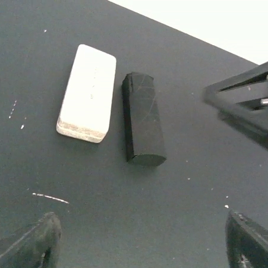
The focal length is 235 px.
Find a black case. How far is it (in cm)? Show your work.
Location: (143, 119)
Endpoints: (124, 121), (159, 118)
Apparent size = √((159 - 124)² + (121 - 118)²) = 35 px
Physical size ≈ 5.6 cm
Depth = focal length × physical size / apparent size = 235 × 5.6 / 35 = 37.6 cm
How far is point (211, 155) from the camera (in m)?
0.431
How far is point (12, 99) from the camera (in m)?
0.315
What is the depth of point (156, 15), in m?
0.588
